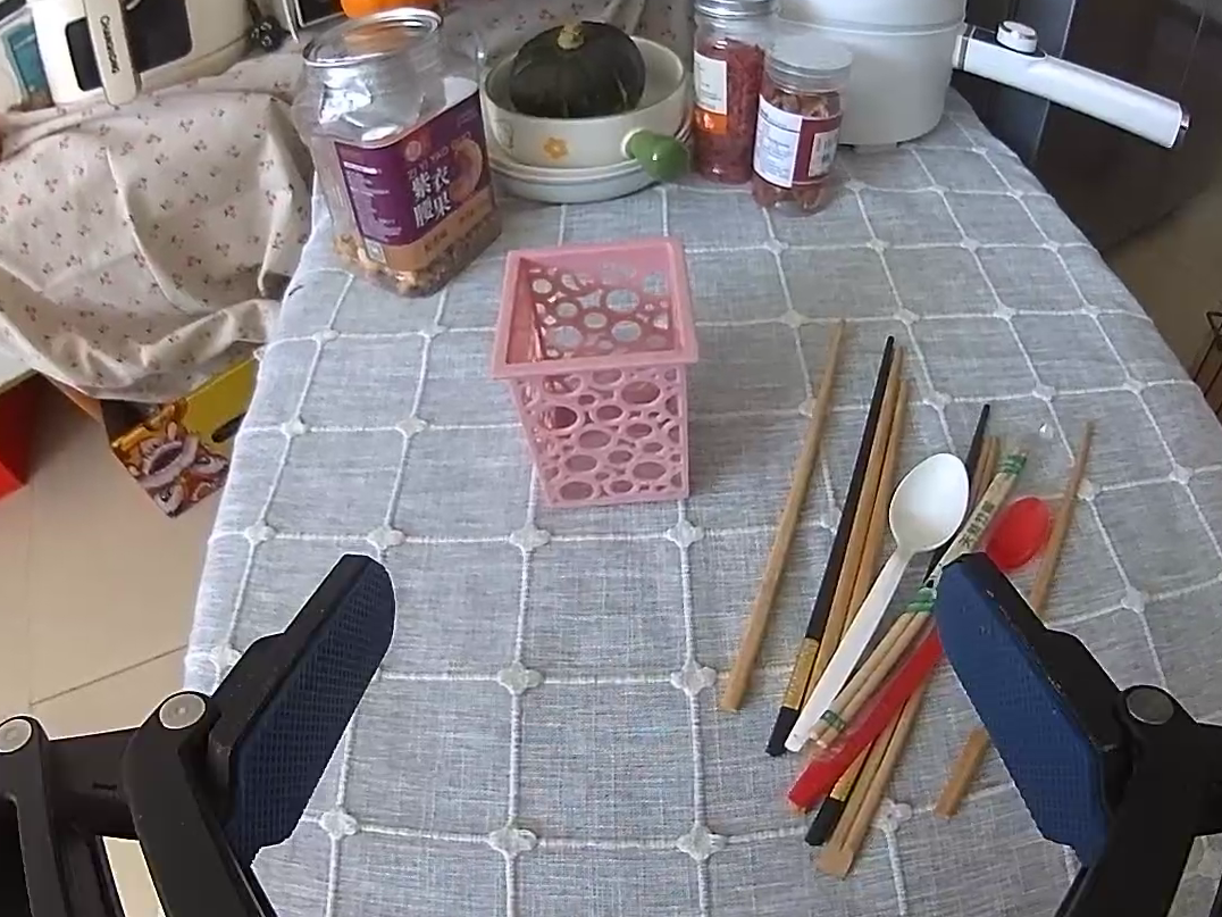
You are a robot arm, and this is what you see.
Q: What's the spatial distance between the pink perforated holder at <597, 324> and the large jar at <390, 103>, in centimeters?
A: 17.7 centimeters.
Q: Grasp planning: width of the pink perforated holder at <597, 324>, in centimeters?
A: 6.9 centimeters.
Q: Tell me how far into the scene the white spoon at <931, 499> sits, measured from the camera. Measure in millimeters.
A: 313 millimeters.
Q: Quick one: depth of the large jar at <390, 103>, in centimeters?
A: 35.0 centimeters.
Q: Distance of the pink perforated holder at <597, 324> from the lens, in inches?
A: 13.2 inches.
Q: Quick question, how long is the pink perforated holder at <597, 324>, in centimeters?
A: 11.9 centimeters.
